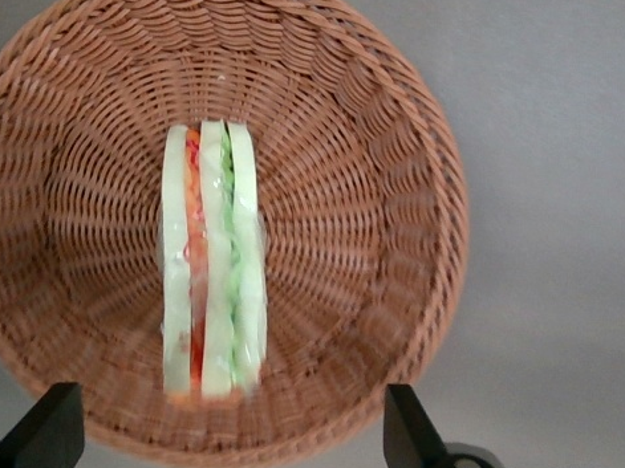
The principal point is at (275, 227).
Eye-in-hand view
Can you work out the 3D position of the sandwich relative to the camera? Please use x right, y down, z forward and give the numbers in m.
-0.029, 0.016, 0.240
